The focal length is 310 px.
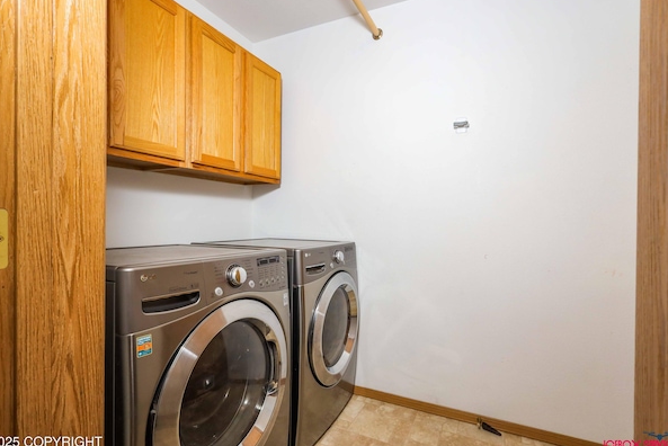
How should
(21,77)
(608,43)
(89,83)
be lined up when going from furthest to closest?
(608,43)
(89,83)
(21,77)

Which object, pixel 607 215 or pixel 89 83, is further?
pixel 607 215

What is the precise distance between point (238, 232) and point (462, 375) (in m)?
1.74

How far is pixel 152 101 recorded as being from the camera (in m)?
1.38

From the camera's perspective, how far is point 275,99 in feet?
6.99

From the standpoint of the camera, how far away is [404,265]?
193 centimetres

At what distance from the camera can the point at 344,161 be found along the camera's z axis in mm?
2106

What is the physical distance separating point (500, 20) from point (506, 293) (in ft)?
4.93

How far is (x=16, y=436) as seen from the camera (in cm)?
62

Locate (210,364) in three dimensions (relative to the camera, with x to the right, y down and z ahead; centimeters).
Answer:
(-44, 51, 112)

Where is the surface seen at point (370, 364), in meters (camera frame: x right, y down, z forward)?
(0.24, 0.92, 2.03)

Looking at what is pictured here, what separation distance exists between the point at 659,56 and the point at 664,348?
338 mm

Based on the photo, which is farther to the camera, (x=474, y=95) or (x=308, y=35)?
(x=308, y=35)

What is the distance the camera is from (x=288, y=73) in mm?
2297

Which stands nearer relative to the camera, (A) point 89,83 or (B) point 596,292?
(A) point 89,83

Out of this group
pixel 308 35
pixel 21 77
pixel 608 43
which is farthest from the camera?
pixel 308 35

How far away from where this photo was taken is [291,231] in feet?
7.46

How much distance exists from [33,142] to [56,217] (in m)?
0.16

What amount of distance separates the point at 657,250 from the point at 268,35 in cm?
258

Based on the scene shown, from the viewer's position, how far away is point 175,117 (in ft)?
4.82

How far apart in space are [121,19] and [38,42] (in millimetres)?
766

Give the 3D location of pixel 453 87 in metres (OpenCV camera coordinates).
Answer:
(0.70, -0.79, 1.81)

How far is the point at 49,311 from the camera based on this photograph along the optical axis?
66cm
